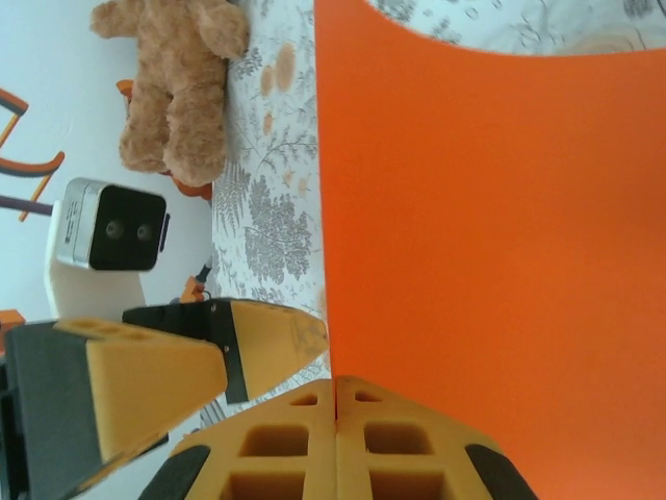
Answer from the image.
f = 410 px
Would you say the spot at [457, 100] is behind the spot at [208, 238], depth-wise, from the camera's view? -> No
Measure how far the spot at [549, 230] and the spot at [321, 273] are from each other. -> 18.9 centimeters
Compute the depth of the spot at [269, 169] in camera coordinates. -> 38.5 centimeters
how far away is the spot at [455, 268] from the camera in this shot -> 14.9 centimeters
What's the depth of the spot at [321, 273] in this frame? -> 31.0 centimeters
What's the depth to the spot at [619, 135]? -> 13.0 centimeters
